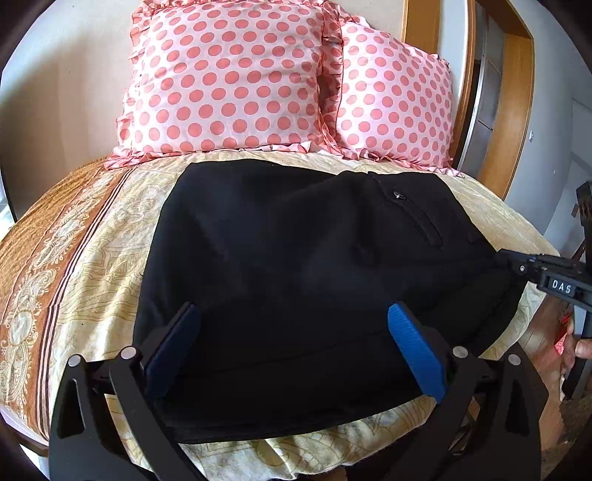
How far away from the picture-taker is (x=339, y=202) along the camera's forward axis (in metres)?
0.18

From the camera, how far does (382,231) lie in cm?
17.1

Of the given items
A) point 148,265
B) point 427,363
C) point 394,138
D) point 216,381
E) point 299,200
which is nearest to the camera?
point 427,363

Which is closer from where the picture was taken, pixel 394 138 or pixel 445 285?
pixel 445 285

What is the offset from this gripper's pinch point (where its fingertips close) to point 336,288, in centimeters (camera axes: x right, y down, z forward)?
(2.5, -0.7, 0.2)

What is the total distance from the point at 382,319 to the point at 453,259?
0.10 metres

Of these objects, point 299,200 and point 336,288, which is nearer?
point 336,288

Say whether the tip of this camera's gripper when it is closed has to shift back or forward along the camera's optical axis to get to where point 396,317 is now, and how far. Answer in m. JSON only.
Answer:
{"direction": "back", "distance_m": 0.028}

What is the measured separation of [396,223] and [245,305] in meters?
0.14

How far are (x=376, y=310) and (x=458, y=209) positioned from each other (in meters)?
0.18

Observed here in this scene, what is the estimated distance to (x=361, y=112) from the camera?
0.45 metres

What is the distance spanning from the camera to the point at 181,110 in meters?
0.34

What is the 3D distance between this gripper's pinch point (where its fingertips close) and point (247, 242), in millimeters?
49

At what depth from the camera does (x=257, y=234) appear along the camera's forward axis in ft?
0.50

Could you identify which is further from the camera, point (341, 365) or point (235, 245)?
point (235, 245)

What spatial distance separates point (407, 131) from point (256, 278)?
528 mm

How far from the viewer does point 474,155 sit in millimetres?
1210

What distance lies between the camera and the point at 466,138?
1106mm

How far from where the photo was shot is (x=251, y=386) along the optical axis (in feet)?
0.30

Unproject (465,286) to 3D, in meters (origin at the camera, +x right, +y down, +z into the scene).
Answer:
(0.131, 0.034, 0.136)

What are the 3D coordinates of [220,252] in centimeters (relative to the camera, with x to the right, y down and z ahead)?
(-4.9, 0.7, 14.3)

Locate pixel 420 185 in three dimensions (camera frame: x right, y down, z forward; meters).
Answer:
(0.150, -0.067, 0.237)

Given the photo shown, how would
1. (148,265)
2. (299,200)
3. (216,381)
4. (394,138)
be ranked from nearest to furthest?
(216,381), (148,265), (299,200), (394,138)

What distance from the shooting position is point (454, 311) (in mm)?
120

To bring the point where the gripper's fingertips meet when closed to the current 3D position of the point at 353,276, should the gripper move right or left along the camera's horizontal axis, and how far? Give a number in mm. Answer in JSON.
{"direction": "right", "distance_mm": 37}

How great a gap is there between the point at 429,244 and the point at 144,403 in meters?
0.20

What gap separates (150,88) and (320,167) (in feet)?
1.26
